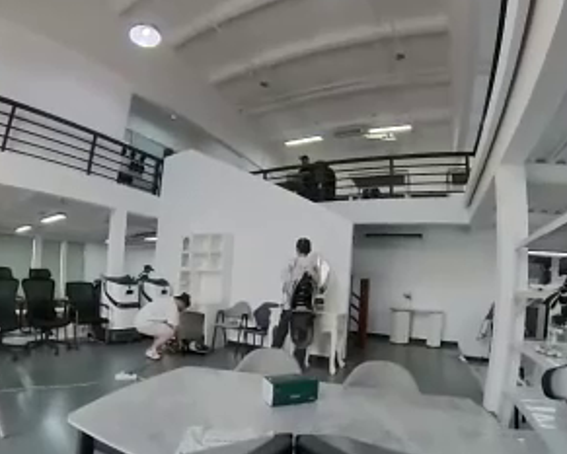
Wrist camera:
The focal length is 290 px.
Length of the straight line joining the spot at pixel x=82, y=170 and the spot at pixel x=332, y=94? [centimeters] Just the number. 548
Between the spot at pixel x=160, y=75 and the spot at pixel x=419, y=75, what's the distance? [centimeters] Just the number. 558
Between the spot at pixel x=32, y=365 and the spot at pixel x=154, y=189, what's the distance? [centimeters] Just the number. 425
Compute the depth of the spot at pixel x=419, y=75 in camera coordinates. [centimeters] Just the number. 599
Would the spot at pixel x=170, y=156 be more than 800 centimeters from the camera in this shot? (yes/no) No
whats closer to the camera the spot at pixel x=32, y=365 or the spot at pixel x=154, y=189 spot at pixel x=32, y=365
How far is the spot at pixel x=160, y=75 from where the picture was taken? [centimeters] Just the number. 615
